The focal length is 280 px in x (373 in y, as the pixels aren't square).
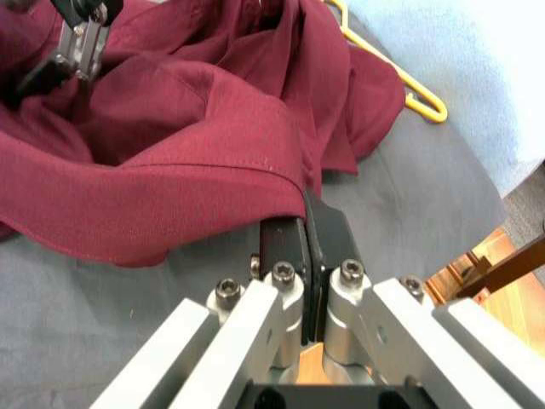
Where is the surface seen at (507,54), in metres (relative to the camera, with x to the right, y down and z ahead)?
(0.307, -0.146, 0.351)

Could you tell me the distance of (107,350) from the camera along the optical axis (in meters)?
0.190

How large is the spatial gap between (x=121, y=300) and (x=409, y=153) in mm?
342

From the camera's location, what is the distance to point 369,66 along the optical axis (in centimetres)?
36.0

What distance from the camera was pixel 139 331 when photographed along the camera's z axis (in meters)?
0.199

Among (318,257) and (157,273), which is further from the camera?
(157,273)

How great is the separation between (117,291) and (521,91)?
481 mm

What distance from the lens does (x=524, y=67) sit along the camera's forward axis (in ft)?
1.116

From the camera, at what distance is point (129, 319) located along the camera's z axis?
0.658 ft

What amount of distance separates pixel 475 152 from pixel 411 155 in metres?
0.126

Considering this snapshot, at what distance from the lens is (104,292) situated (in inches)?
7.97

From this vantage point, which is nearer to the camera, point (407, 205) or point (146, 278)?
point (146, 278)

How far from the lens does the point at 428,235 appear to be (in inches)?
12.32

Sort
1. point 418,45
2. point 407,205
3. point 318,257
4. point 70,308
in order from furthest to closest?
point 418,45 > point 407,205 > point 70,308 > point 318,257

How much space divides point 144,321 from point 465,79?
0.469m

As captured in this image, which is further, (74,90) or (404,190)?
(404,190)

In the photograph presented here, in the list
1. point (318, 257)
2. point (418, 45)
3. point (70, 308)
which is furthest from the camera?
point (418, 45)

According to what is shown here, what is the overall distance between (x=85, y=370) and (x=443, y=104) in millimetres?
493

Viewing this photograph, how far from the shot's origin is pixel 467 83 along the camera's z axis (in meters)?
0.393

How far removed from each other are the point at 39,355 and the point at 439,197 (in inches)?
15.96

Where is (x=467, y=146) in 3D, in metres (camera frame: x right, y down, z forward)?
(0.291, -0.065, 0.401)

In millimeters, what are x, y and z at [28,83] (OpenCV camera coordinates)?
(-188, -71, 213)

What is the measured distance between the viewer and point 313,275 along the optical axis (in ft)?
0.333
